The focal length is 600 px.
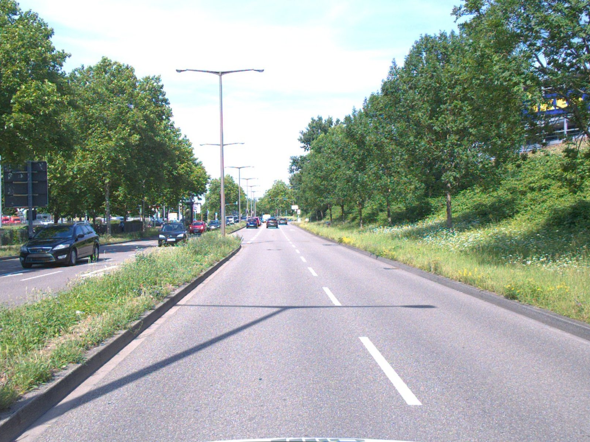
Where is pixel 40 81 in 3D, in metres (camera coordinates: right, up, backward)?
(-12.77, 6.69, -29.63)

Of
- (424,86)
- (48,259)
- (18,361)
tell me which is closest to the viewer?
(18,361)

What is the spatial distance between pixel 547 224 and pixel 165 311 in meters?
17.3

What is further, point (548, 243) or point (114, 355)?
point (548, 243)

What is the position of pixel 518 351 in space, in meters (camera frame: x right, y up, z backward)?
(2.65, -1.48, -7.10)

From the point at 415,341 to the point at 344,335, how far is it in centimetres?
94

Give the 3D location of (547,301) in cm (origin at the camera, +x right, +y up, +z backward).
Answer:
(420, -128, -999)

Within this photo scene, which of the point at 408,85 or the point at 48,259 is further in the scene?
the point at 408,85

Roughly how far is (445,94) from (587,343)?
20.6 metres

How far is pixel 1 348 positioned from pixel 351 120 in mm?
38698

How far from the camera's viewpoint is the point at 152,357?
265 inches

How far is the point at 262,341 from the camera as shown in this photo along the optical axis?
25.1 ft

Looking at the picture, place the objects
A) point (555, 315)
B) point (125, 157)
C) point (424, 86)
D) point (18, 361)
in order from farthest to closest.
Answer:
point (125, 157), point (424, 86), point (555, 315), point (18, 361)

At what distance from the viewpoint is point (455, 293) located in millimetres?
13083

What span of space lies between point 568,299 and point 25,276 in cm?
1518

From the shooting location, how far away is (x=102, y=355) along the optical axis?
619 cm

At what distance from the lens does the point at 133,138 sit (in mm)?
48205

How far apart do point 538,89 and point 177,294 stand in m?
10.0

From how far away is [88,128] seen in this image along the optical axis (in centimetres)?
5051

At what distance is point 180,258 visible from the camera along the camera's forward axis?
16.5 metres

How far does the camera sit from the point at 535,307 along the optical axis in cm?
985

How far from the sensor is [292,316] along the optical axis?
978 centimetres

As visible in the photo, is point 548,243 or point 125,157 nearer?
point 548,243
